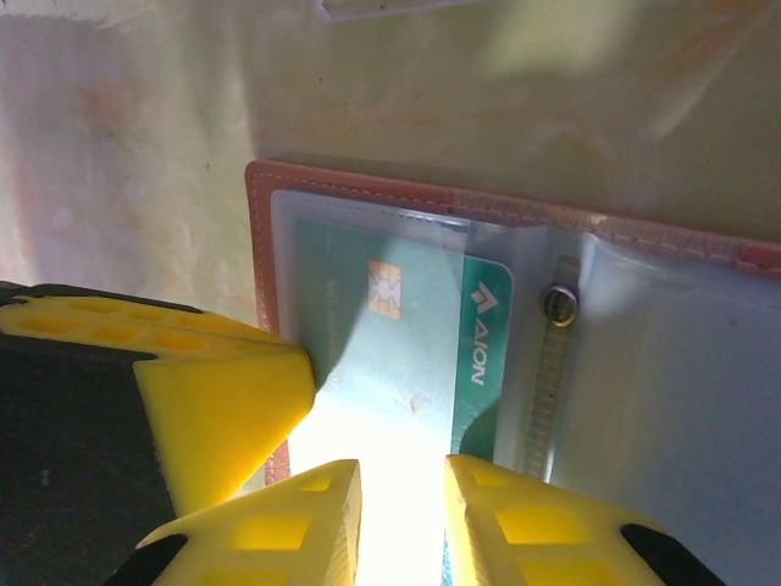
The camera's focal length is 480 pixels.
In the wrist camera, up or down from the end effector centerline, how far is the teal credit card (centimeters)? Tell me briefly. I'd say 2.8 cm up.
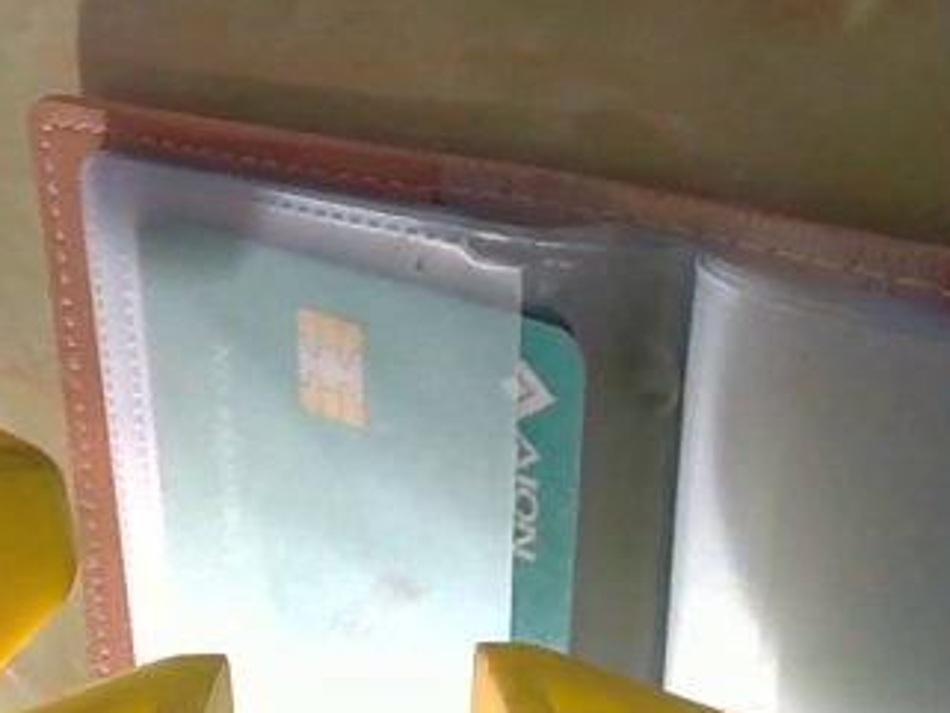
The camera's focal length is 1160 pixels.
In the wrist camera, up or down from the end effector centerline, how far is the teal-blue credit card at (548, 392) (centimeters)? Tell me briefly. I'd say 2.3 cm up.
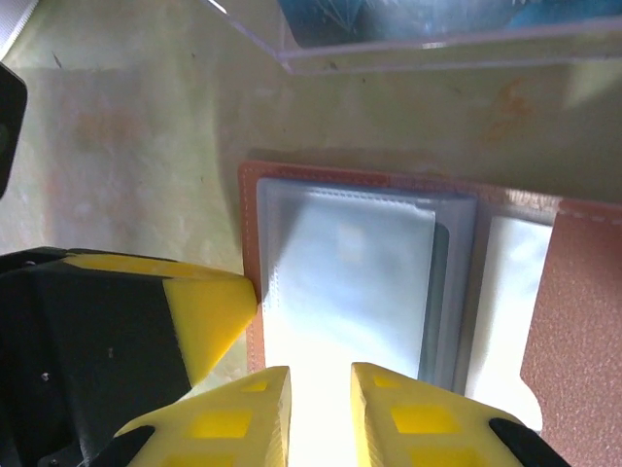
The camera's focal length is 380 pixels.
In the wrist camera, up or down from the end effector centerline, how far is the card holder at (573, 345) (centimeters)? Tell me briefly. I'd say 1.7 cm up.
